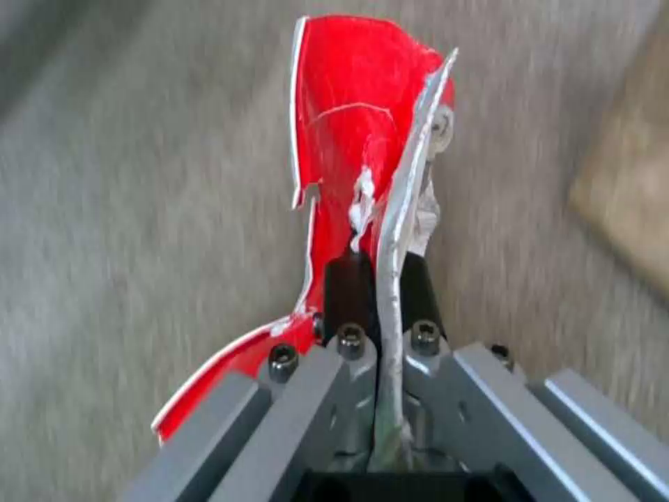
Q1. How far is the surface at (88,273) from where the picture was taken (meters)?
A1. 0.207 meters

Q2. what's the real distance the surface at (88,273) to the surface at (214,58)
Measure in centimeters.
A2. 13.2 centimeters

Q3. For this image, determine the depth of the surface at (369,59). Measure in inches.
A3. 5.2 inches

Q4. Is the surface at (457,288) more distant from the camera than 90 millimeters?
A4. yep

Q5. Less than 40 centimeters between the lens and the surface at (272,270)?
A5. yep

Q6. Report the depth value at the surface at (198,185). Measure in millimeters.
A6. 205 millimeters

